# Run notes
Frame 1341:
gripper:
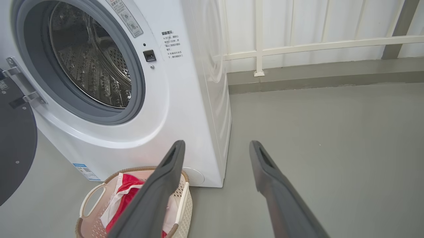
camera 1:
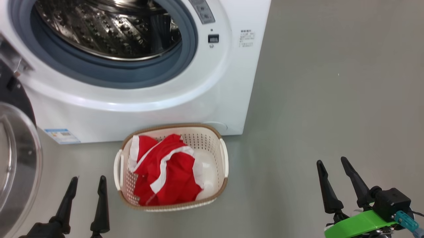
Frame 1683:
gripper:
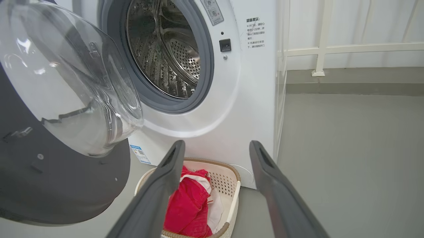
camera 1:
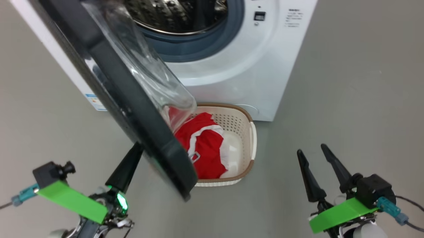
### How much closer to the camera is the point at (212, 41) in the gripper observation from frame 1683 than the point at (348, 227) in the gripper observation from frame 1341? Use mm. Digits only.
94

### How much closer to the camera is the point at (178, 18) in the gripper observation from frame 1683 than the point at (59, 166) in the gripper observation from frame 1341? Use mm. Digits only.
192

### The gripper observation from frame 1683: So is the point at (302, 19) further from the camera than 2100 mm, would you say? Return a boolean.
False

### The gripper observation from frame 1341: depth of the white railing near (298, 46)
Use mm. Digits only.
1062

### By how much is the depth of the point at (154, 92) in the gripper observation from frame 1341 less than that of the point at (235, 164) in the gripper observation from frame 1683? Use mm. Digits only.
111

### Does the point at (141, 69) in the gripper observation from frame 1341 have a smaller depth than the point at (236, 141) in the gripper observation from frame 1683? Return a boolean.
True

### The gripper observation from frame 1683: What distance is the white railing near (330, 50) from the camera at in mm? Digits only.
971

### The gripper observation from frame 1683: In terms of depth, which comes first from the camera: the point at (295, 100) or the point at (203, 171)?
point at (203, 171)

